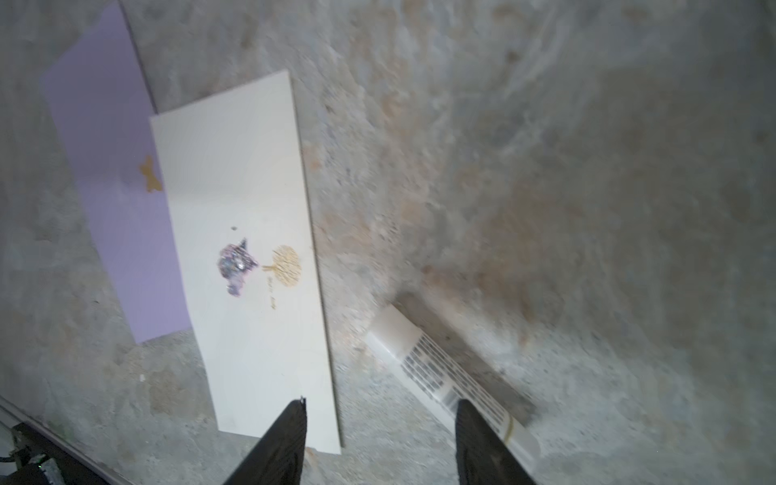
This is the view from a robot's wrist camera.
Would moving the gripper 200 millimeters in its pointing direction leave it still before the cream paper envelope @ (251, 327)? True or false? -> false
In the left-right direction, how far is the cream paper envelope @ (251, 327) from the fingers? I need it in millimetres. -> 83 left
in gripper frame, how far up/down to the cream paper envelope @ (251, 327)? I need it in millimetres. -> 36 down
